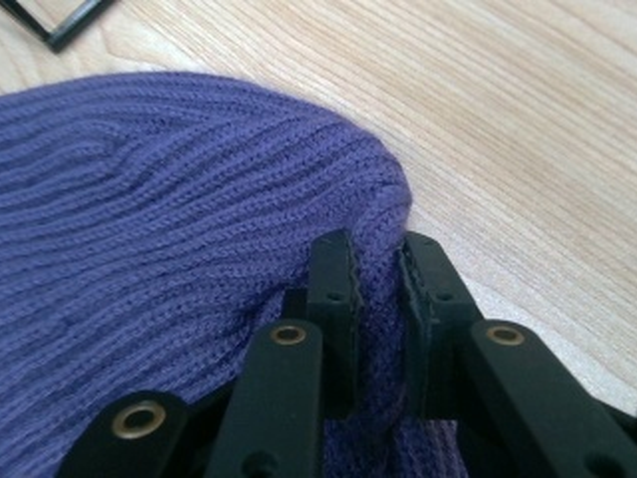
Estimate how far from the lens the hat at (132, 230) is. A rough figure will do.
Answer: Estimated at 11 cm.
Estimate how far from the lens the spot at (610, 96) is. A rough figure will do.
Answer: Estimated at 13 cm.
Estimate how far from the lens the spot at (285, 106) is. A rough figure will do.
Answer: Estimated at 12 cm.
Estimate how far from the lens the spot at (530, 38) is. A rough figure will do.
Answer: Estimated at 14 cm.
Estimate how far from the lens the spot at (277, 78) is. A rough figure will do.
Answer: Estimated at 14 cm.
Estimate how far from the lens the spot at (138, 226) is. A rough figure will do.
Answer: Estimated at 11 cm.
